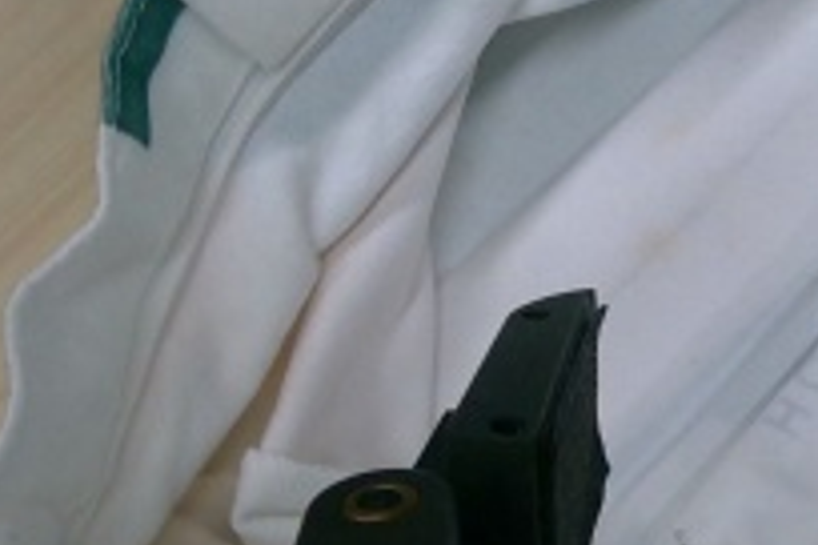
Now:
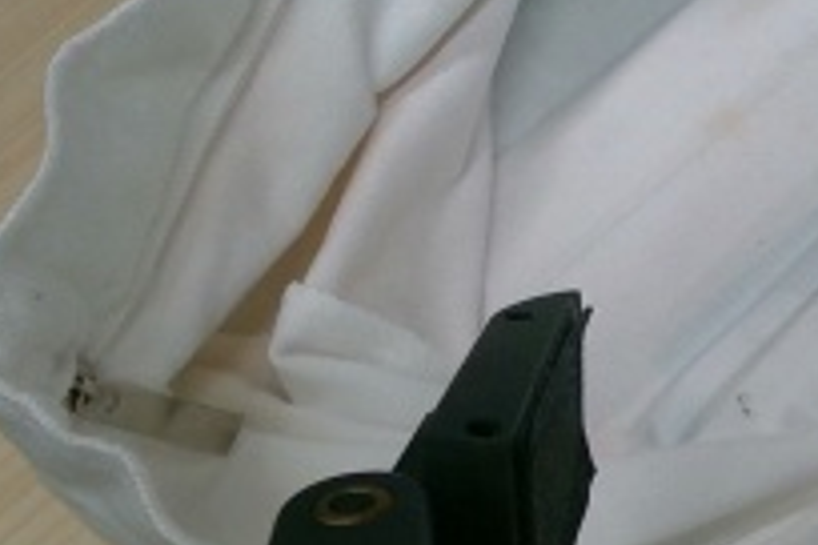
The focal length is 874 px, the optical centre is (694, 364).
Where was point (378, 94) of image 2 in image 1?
[321, 253]
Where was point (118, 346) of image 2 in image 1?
[87, 538]
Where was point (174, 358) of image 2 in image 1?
[140, 539]
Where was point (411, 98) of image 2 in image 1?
[352, 251]
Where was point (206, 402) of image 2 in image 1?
out of view
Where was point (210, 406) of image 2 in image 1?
out of view
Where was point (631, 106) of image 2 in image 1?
[565, 228]
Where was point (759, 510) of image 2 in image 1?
out of view
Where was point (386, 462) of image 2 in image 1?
out of view
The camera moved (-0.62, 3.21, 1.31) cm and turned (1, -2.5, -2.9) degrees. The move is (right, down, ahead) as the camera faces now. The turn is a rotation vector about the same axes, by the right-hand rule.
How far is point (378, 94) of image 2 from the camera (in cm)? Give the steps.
Match in image 1: (321, 253)
Lens distortion: small
Without the rotation = (321, 253) rotated by (-1, 2.5, 2.9) degrees = (372, 253)
Shift in y = 253 - 94 = 159 px
Pixels from centre = 253 - 364 = -111 px
Depth = (focal length * move down - pixels from centre * move ahead) / shift = (874 * 3.21 - (-111) * 1.31) / 159 = (2805.54 - (-145.41)) / 159 = 2950.95 / 159 = 18.6 cm
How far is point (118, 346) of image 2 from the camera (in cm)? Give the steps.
Match in image 1: (87, 538)
Lens distortion: small
Without the rotation = (87, 538) rotated by (-1, 2.5, 2.9) degrees = (132, 519)
Shift in y = 519 - 346 = 173 px
Pixels from centre = 519 - 364 = 155 px
Depth = (focal length * move down - pixels from centre * move ahead) / shift = (874 * 3.21 - 155 * 1.31) / 173 = (2805.54 - 203.05) / 173 = 2602.49 / 173 = 15.0 cm
